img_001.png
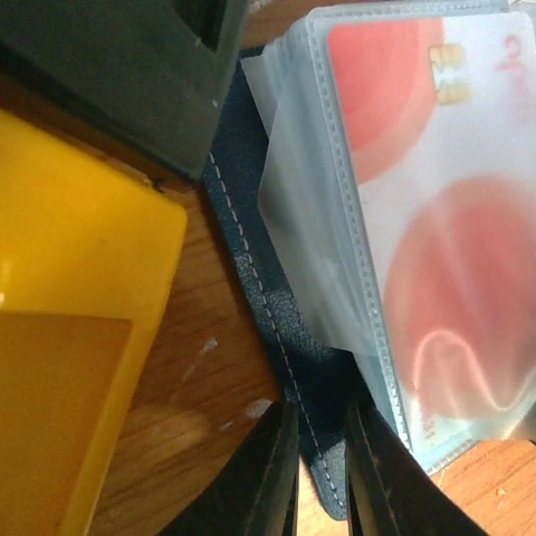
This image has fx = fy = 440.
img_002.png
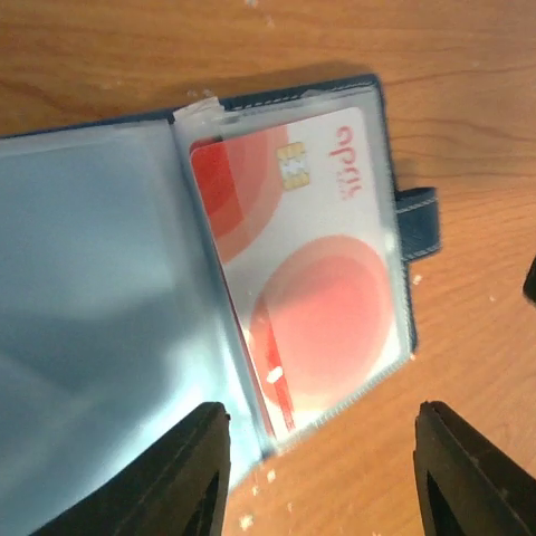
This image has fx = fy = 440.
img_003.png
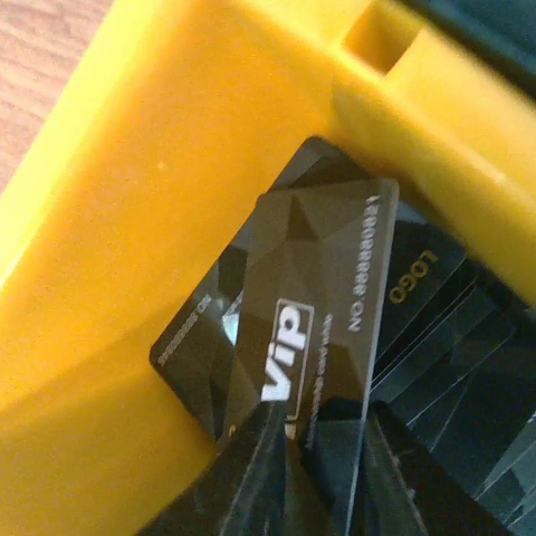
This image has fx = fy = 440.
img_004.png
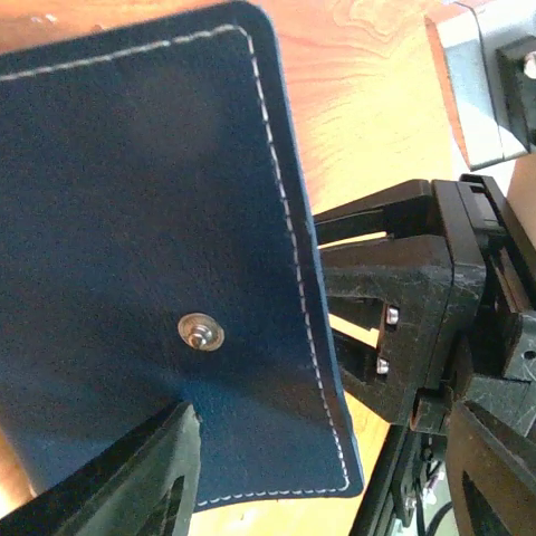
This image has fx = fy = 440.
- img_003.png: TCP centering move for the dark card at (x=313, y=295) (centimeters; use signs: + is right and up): [-0.2, +2.9]
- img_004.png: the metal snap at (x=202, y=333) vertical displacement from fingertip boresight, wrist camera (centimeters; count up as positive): +2.2
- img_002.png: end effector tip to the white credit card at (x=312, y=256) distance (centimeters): 4.7
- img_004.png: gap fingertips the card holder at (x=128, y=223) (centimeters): 5.8
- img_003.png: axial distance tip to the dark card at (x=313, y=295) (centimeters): 0.7
